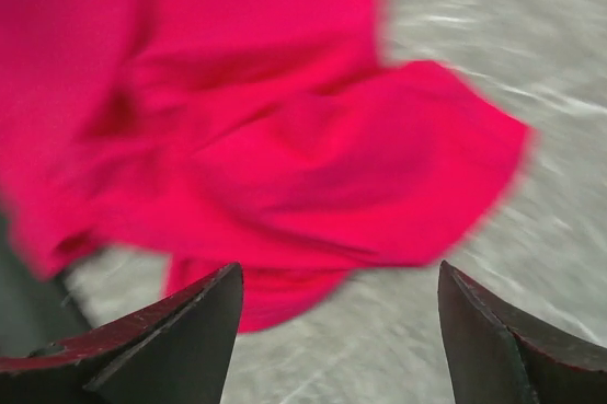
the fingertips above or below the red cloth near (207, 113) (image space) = Below.
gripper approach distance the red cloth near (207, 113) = 20 cm.
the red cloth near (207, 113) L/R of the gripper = Left.
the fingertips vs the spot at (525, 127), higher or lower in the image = Lower.
